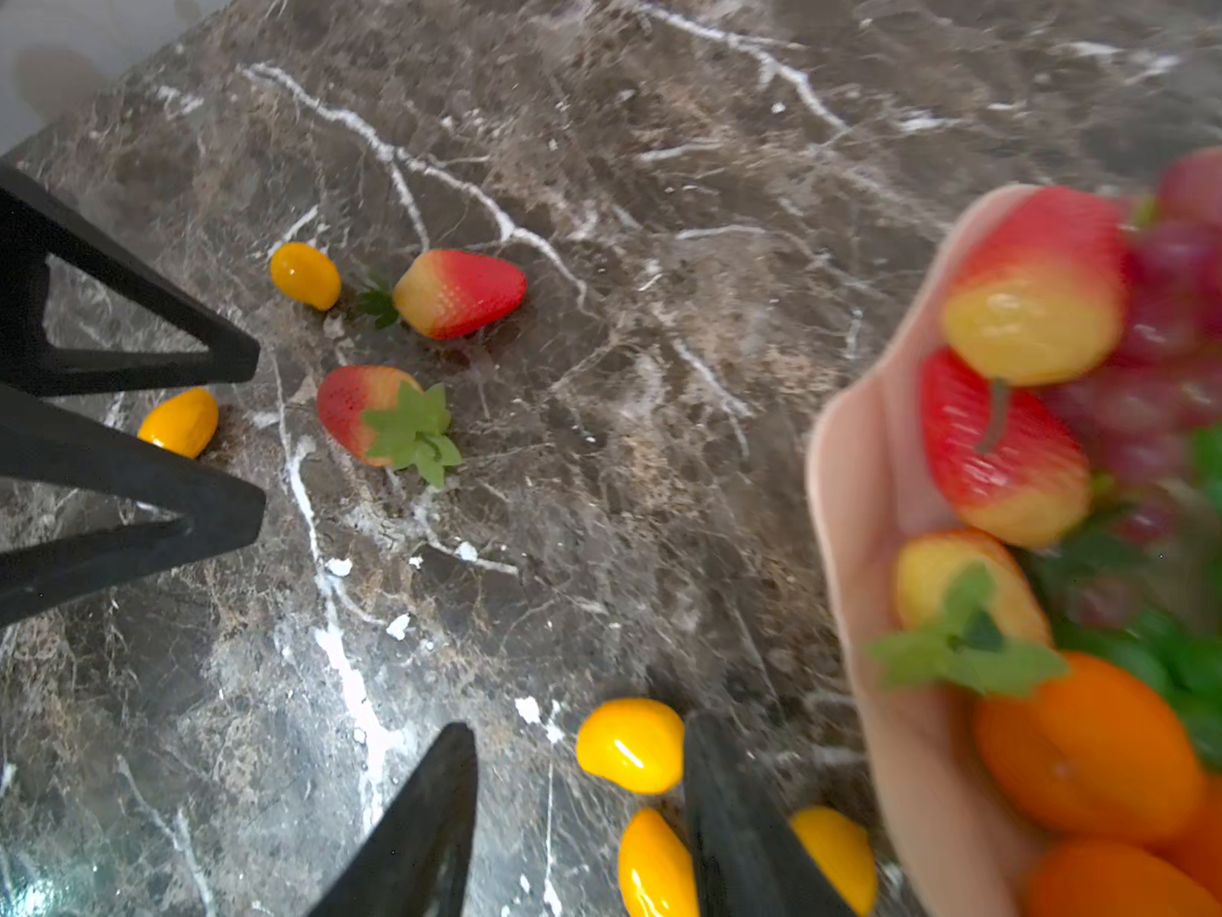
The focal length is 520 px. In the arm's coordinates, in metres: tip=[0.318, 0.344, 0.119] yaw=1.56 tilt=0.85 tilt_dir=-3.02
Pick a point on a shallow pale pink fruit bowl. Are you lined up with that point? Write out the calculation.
Shallow pale pink fruit bowl: at (965, 845)
Spot straight below the gripper: (613, 710)
Offset right in the picture ~ 0.087 m
Offset up in the picture ~ -0.026 m
Picture right, in the arm's axes = (cos(yaw), sin(yaw)) = (cos(1.56), sin(1.56)) = (0.011, 1.000)
Picture up, in the arm's axes = (-sin(yaw), cos(yaw)) = (-1.000, 0.011)
Move = offset right * picture right + offset up * picture up = 0.087 * (0.011, 1.000) + (-0.026) * (-1.000, 0.011) = (0.027, 0.087) m
Goal = tip + move = (0.318, 0.344) + (0.027, 0.087) = (0.345, 0.431) m
Length of the move = sqrt(0.027**2 + 0.087**2) = 0.091 m
Lined up (within 0.02 m)? 0.091 >= 0.02, so no
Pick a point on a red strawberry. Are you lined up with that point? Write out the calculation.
Red strawberry: at (456, 291)
Spot straight below the gripper: (613, 710)
Offset right in the picture ~ -0.065 m
Offset up in the picture ~ 0.160 m
Picture right, in the arm's axes = (cos(yaw), sin(yaw)) = (cos(1.56), sin(1.56)) = (0.011, 1.000)
Picture up, in the arm's axes = (-sin(yaw), cos(yaw)) = (-1.000, 0.011)
Move = offset right * picture right + offset up * picture up = -0.065 * (0.011, 1.000) + 0.160 * (-1.000, 0.011) = (-0.161, -0.063) m
Goal = tip + move = (0.318, 0.344) + (-0.161, -0.063) = (0.157, 0.281) m
Length of the move = sqrt((-0.161)**2 + (-0.063)**2) = 0.173 m
Lined up (within 0.02 m)? 0.173 >= 0.02, so no
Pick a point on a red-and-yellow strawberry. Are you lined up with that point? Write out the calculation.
Red-and-yellow strawberry: at (1036, 291)
Spot straight below the gripper: (613, 710)
Offset right in the picture ~ 0.120 m
Offset up in the picture ~ 0.097 m
Picture right, in the arm's axes = (cos(yaw), sin(yaw)) = (cos(1.56), sin(1.56)) = (0.011, 1.000)
Picture up, in the arm's axes = (-sin(yaw), cos(yaw)) = (-1.000, 0.011)
Move = offset right * picture right + offset up * picture up = 0.120 * (0.011, 1.000) + 0.097 * (-1.000, 0.011) = (-0.096, 0.121) m
Goal = tip + move = (0.318, 0.344) + (-0.096, 0.121) = (0.222, 0.465) m
Length of the move = sqrt((-0.096)**2 + 0.121**2) = 0.154 m
Lined up (within 0.02 m)? 0.154 >= 0.02, so no
